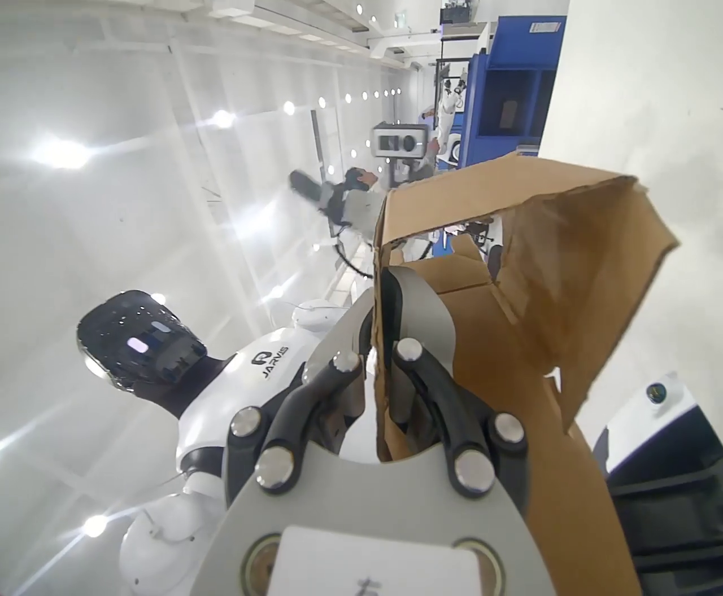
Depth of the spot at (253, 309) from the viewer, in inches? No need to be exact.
~187 in

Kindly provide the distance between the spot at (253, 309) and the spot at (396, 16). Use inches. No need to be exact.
~273 in

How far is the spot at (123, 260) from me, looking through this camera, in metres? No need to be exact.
~3.11 m

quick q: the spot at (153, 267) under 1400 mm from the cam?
Nope

